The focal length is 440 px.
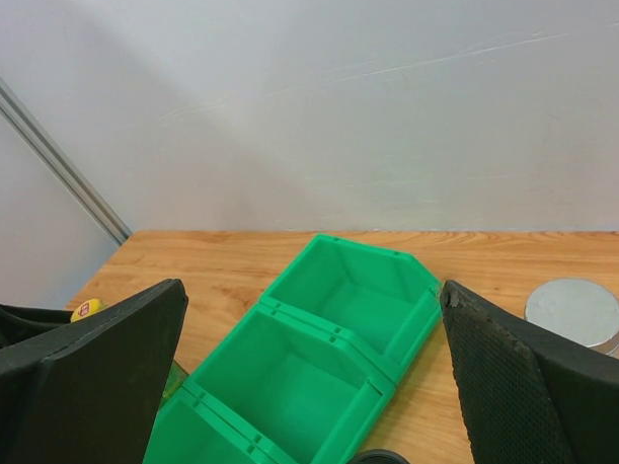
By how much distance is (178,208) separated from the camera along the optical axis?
828 mm

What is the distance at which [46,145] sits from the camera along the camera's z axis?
2.766 ft

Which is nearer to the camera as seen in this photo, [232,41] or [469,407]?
[469,407]

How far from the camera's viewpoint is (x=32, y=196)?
83.9 centimetres

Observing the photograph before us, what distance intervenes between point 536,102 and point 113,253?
2.710 ft

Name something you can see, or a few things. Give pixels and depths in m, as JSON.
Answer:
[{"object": "silver-lidded jar", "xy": [574, 313], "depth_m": 0.272}]

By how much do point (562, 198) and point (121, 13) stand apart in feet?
1.934

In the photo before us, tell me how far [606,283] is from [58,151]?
0.923 m

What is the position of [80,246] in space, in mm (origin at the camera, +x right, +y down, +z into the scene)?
(-471, 30, 911)

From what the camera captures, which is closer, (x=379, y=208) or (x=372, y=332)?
(x=372, y=332)

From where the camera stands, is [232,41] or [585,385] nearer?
[585,385]

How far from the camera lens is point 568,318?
0.270 m

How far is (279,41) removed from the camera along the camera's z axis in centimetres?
49.8

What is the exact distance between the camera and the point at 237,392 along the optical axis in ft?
1.625

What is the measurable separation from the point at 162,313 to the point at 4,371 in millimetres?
59

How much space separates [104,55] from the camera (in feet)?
2.065

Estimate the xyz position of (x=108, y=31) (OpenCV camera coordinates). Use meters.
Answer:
(-0.271, -0.271, 0.596)

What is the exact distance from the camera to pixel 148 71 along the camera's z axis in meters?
0.616
